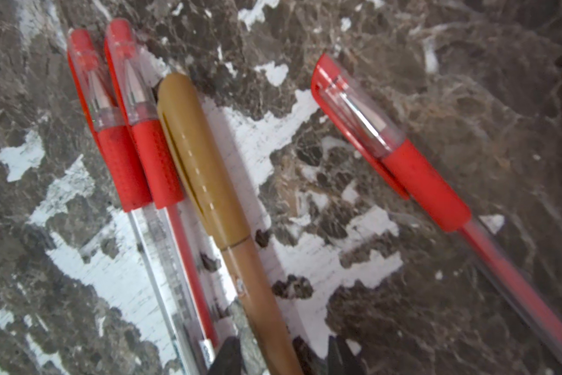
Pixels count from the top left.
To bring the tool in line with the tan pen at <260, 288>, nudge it left.
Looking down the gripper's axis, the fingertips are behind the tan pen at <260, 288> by 1.0 centimetres.
